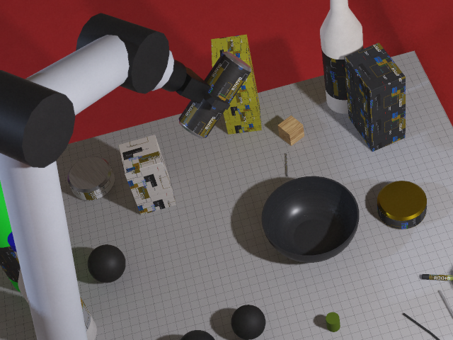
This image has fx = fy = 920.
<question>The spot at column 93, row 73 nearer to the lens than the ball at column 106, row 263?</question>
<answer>yes</answer>
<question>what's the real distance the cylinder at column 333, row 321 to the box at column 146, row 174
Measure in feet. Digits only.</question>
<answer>1.4</answer>
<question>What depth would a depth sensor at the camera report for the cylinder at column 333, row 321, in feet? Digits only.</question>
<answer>4.9</answer>
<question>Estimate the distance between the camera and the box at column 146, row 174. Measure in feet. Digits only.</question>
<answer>5.3</answer>
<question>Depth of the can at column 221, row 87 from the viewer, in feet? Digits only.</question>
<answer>4.6</answer>
